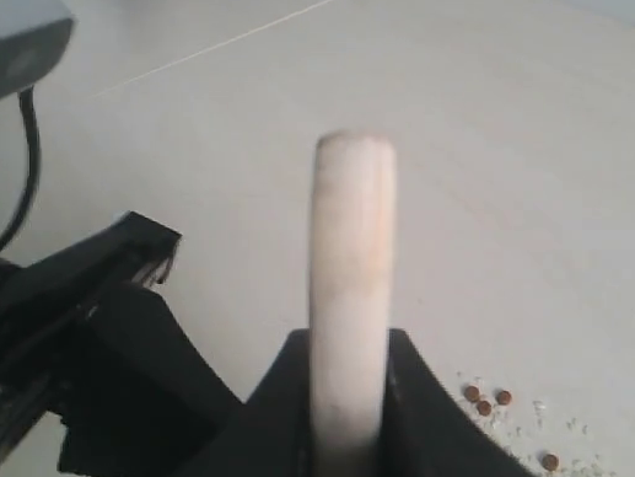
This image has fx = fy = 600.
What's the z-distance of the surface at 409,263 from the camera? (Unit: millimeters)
407
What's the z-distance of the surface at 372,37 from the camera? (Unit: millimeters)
659
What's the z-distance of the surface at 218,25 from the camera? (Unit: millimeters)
765
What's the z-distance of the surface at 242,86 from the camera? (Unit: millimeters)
636
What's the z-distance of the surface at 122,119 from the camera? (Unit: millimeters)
632
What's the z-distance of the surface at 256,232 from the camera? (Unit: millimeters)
462
